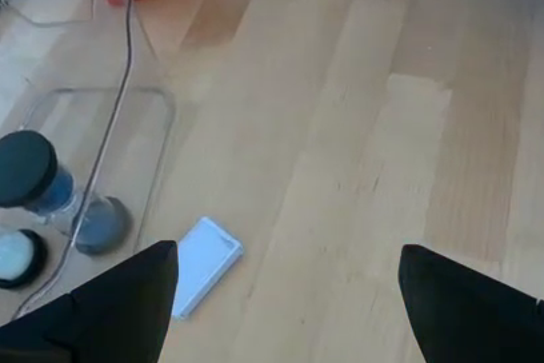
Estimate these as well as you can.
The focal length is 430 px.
Need the left-right offset of the small white block wrt the fingertips.
3.6 cm to the left, more or less.

Tell me the along-axis distance from the gripper's tips to the small white block.
Still 16.0 cm.

